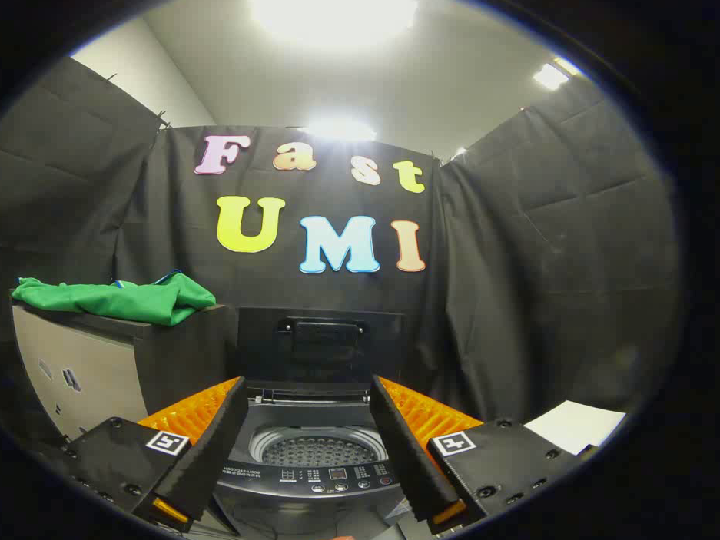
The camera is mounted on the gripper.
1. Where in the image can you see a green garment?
column 125, row 299
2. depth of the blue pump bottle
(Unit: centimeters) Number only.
no blue pump bottle in this image
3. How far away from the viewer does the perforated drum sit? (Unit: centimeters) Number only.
30.5
